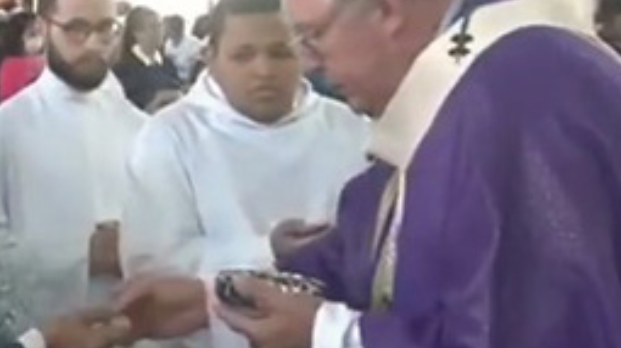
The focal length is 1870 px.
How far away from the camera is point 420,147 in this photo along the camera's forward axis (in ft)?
7.93

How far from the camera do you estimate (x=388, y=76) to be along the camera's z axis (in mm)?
2533

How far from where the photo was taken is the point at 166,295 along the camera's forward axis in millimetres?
3111

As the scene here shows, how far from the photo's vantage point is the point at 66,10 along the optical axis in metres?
4.63

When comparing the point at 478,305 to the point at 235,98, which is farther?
the point at 235,98

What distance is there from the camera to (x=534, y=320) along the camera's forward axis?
2274 millimetres

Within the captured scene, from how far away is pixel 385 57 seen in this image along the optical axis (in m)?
2.52

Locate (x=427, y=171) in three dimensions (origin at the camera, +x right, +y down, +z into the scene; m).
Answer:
(0.15, 0.00, 2.39)

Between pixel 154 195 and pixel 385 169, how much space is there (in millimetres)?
1420

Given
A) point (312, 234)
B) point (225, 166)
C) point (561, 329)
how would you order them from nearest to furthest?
point (561, 329)
point (312, 234)
point (225, 166)

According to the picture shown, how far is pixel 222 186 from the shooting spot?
4.25 meters

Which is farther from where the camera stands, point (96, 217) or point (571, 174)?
point (96, 217)

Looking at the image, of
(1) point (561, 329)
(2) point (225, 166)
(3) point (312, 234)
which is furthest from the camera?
(2) point (225, 166)

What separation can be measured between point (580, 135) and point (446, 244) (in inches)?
8.4

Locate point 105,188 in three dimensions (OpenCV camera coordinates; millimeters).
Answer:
(-533, 38, 4853)

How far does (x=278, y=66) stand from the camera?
4214 millimetres

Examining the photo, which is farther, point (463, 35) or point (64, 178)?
point (64, 178)

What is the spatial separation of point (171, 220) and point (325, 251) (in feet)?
4.01

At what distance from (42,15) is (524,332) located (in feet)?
9.19

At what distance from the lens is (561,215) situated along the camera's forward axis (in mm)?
2289

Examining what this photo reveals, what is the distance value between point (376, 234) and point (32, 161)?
84.7 inches

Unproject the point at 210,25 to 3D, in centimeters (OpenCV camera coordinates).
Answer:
(-24, -35, 440)

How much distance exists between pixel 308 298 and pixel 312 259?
478mm
